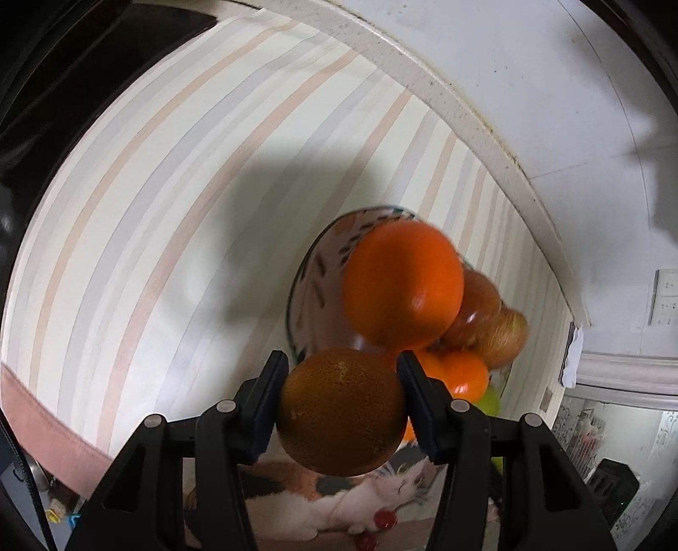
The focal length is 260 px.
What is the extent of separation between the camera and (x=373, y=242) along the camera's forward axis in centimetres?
14.7

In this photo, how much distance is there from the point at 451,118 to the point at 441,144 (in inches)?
1.76

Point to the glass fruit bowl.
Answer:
(309, 276)

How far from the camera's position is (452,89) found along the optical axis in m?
0.217

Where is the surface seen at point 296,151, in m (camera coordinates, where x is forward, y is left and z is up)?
(0.185, 0.035, 0.108)

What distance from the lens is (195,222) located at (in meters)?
0.154

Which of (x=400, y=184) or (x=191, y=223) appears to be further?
(x=400, y=184)

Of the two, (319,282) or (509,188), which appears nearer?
(319,282)

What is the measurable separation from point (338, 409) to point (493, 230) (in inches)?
12.36

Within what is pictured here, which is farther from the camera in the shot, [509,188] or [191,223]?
[509,188]

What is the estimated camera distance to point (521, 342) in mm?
203

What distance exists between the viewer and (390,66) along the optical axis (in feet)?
0.711

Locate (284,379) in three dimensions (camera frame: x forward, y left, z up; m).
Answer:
(0.099, 0.023, -0.037)

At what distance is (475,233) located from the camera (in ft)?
0.895

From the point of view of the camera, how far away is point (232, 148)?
0.164m

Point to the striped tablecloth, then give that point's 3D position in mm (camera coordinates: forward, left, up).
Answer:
(148,212), at (139, 133, 53)

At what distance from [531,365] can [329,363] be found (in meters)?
0.432

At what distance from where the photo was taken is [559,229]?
0.317m
